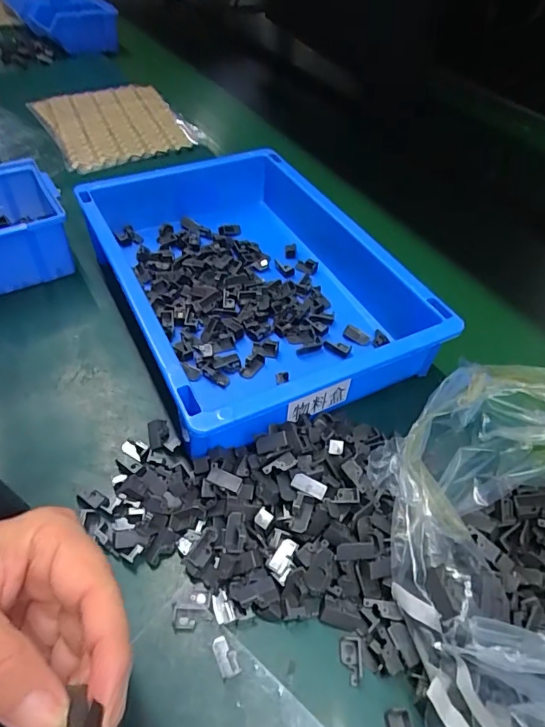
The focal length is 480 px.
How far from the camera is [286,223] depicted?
51.4cm

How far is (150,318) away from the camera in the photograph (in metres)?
0.334

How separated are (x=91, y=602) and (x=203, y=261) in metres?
0.329

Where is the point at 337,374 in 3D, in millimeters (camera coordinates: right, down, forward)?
(42, 7, 314)

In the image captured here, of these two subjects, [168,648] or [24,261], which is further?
[24,261]

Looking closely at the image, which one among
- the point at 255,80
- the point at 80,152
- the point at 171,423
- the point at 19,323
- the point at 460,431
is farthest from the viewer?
the point at 255,80

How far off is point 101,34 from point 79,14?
0.037 metres

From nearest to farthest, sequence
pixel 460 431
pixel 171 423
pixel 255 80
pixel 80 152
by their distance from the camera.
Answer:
pixel 460 431 < pixel 171 423 < pixel 80 152 < pixel 255 80

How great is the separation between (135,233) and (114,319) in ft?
0.327

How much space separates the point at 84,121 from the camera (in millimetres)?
637

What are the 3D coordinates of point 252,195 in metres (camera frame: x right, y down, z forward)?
(-0.022, -0.181, 0.521)

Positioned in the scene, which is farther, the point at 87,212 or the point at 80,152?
the point at 80,152

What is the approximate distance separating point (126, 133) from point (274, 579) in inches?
22.95

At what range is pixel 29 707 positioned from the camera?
0.148 m

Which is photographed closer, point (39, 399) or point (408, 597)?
point (408, 597)

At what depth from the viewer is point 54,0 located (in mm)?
740

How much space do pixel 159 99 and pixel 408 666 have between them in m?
0.719

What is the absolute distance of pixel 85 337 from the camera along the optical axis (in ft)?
1.356

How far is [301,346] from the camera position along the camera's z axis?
0.397 meters

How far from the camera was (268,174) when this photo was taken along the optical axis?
497 mm

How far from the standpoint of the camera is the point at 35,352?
1.301 ft

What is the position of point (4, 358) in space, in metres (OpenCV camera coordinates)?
(-0.217, -0.004, 0.391)

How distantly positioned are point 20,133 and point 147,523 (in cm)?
54.0
